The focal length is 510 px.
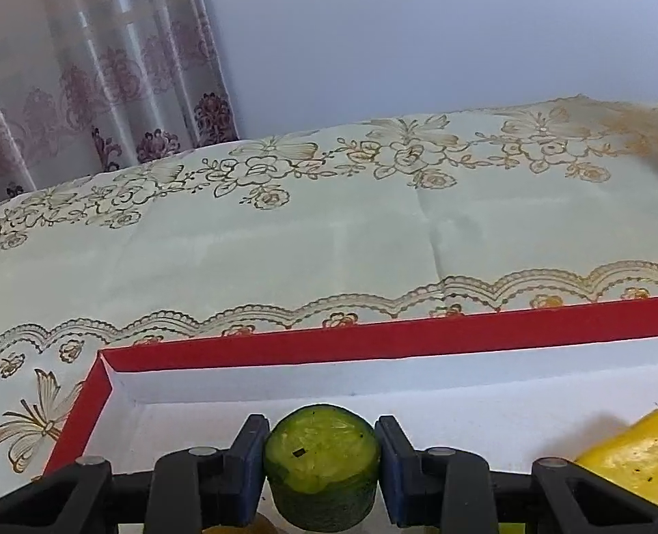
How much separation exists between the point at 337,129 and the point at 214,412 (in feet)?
1.022

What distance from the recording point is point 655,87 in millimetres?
836

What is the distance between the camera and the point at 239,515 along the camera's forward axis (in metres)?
0.095

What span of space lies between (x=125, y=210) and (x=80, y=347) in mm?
158

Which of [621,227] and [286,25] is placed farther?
[286,25]

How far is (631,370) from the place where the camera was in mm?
191

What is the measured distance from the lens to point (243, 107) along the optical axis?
1.183 m

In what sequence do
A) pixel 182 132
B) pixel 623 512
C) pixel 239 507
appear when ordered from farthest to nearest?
pixel 182 132
pixel 239 507
pixel 623 512

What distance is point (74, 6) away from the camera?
0.818 meters

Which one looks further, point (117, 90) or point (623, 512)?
point (117, 90)

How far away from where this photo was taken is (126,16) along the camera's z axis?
92.8 cm

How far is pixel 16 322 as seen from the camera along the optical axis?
29.9 cm

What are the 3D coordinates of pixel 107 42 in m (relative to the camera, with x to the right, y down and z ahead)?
(-0.451, -0.471, 0.914)

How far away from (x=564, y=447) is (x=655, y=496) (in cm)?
4.4

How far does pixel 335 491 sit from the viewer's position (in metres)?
0.115

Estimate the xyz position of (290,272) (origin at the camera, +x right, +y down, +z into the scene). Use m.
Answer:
(-0.022, 0.003, 0.293)

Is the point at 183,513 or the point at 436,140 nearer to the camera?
the point at 183,513

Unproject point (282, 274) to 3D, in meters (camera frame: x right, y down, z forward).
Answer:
(-0.027, 0.004, 0.293)

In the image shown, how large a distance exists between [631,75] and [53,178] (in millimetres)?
1121

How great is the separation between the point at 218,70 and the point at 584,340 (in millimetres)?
1125

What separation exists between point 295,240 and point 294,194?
57 millimetres

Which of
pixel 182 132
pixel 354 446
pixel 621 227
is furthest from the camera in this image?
pixel 182 132

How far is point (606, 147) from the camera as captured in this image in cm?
36.6
